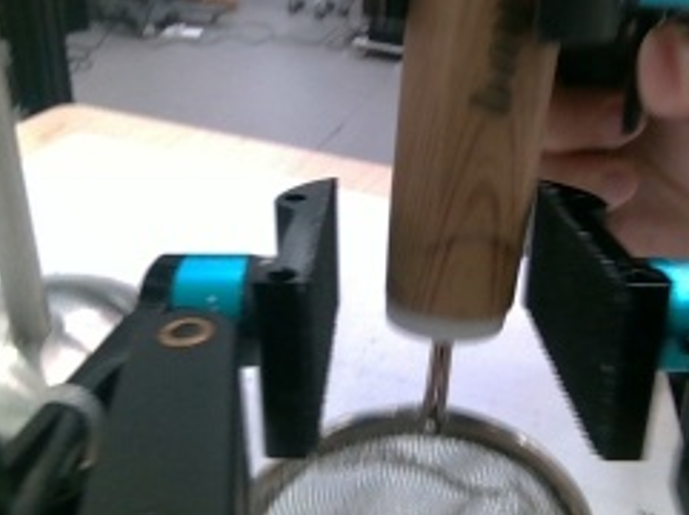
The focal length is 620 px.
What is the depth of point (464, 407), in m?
0.33
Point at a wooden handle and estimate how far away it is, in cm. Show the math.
Position in the image: (478, 58)
Endpoints: (400, 91), (543, 104)
Size in pixels = √((543 − 400)² + (104 − 91)²) = 144 px
Actual size ≈ 2.1 cm
Depth = focal length × actual size ÷ size in pixels = 620 × 2.1 ÷ 144 = 9.0 cm
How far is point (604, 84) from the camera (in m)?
0.17
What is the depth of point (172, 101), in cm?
250.4
